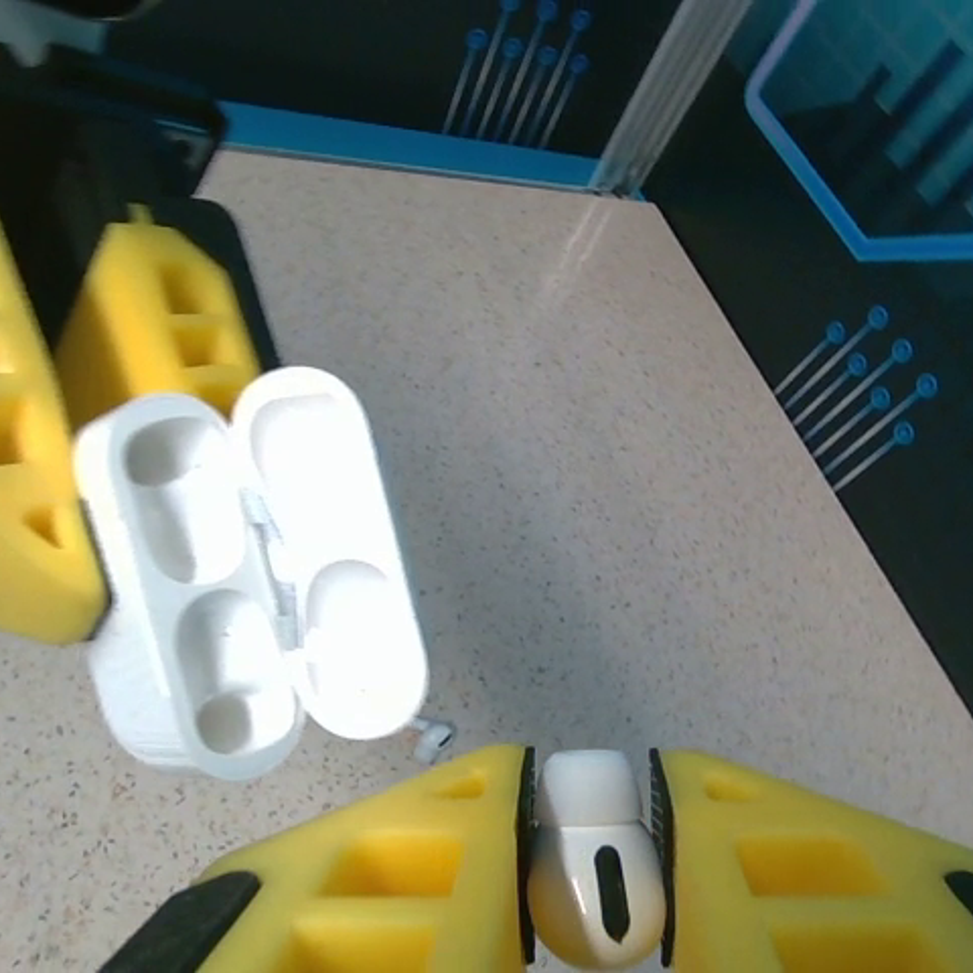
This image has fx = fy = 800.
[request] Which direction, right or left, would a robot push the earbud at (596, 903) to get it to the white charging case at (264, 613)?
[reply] left
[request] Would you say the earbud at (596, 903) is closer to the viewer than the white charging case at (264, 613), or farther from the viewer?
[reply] closer
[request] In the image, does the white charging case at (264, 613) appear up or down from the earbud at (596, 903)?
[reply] up
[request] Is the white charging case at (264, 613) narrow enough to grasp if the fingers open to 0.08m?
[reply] yes
